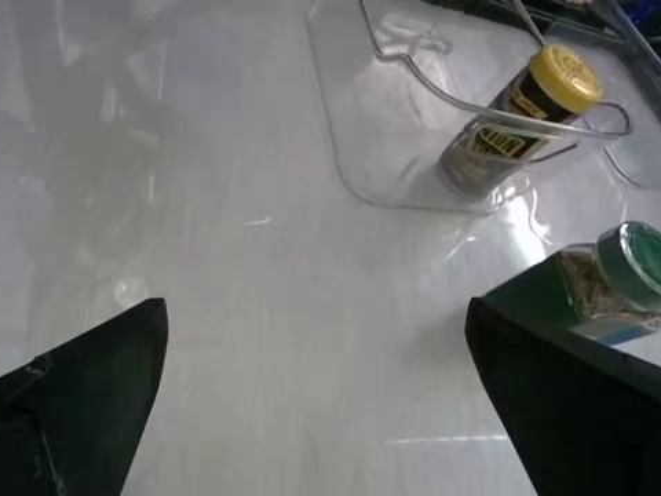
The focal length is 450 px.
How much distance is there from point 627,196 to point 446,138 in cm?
20.8

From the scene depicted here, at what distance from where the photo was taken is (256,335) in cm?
24.6

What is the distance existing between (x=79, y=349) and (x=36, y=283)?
6.74 inches

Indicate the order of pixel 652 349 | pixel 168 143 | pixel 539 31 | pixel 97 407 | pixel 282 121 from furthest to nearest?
pixel 539 31 > pixel 652 349 > pixel 282 121 > pixel 168 143 > pixel 97 407

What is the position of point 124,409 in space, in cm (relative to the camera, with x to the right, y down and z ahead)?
(-3.9, 3.0, 8.0)

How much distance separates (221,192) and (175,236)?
0.146 feet

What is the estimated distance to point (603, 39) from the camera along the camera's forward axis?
62.3cm

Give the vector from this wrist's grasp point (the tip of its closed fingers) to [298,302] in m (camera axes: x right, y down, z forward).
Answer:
(-0.019, 0.014, 0.156)

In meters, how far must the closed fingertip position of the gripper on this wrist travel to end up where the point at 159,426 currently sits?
0.140

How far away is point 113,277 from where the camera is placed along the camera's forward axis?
0.748ft

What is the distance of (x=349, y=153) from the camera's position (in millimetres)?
345

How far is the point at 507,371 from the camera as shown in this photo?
0.095m

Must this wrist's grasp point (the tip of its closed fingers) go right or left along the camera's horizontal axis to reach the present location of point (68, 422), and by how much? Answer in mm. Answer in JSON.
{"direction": "left", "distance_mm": 38}

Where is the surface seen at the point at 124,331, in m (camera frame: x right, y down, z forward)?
(-0.040, 0.016, 0.082)

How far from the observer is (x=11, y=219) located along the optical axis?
0.219 m

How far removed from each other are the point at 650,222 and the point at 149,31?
0.487m

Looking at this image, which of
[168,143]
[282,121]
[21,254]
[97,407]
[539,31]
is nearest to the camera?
[97,407]

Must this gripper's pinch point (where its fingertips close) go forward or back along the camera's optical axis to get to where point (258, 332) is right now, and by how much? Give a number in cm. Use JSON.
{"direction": "forward", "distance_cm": 13.7}

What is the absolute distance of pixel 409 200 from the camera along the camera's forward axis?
0.345 meters

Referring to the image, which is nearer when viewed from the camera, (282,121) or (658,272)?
(658,272)

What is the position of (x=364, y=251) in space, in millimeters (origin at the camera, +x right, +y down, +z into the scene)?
(22, 2, 305)

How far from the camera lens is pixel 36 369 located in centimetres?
6.6

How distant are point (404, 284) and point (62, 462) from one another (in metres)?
0.259

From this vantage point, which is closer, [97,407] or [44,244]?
[97,407]

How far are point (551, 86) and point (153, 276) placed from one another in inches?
10.26

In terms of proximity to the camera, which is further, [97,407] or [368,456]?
[368,456]

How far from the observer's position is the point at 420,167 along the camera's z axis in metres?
0.369
